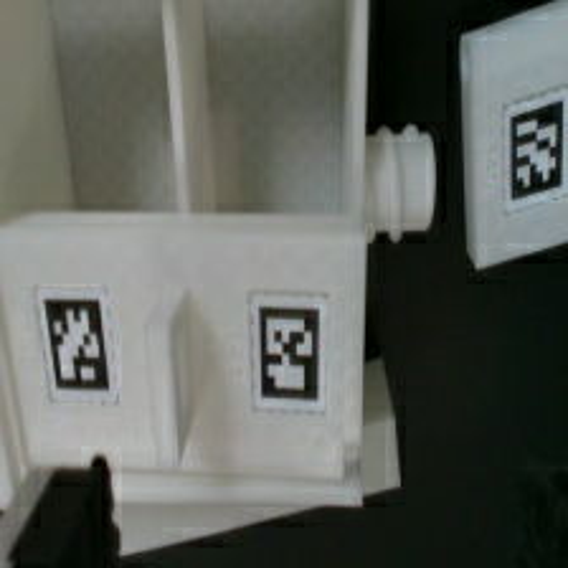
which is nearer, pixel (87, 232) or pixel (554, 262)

Pixel (87, 232)

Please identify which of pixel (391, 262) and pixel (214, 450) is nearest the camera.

Pixel (214, 450)

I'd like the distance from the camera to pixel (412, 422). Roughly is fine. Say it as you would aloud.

Twenty centimetres

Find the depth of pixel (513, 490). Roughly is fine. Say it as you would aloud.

Twenty-one centimetres

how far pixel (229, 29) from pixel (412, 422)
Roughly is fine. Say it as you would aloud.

Fourteen centimetres

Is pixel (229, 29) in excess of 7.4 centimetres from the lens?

Yes

